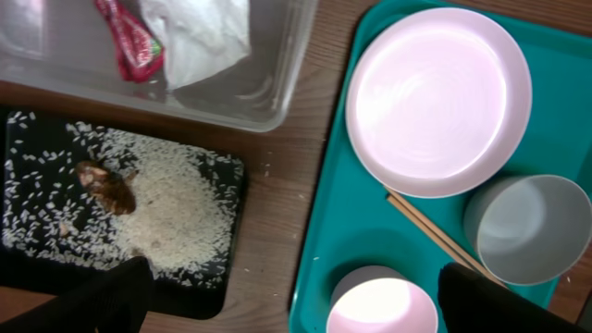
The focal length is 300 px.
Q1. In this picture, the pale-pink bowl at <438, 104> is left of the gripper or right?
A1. Right.

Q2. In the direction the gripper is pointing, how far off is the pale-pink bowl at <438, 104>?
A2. Around 24.4 centimetres.

